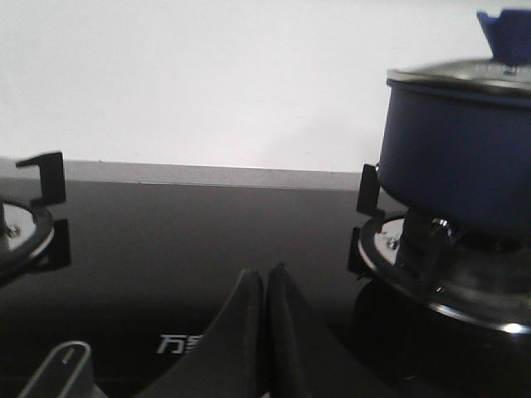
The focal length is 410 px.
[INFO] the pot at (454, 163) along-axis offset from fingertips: 5.7 inches
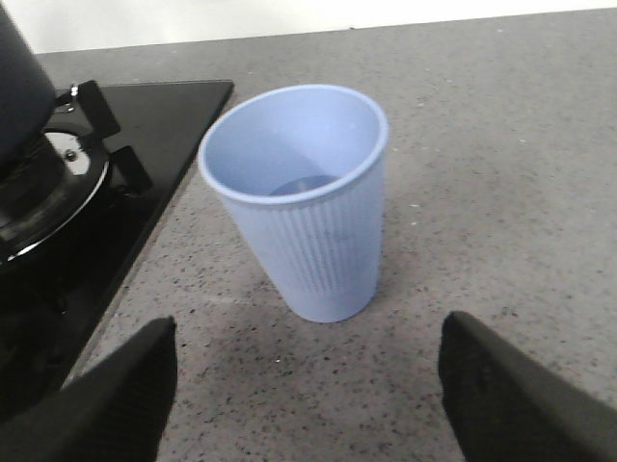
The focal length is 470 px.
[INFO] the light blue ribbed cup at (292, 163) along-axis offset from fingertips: 5.5 inches
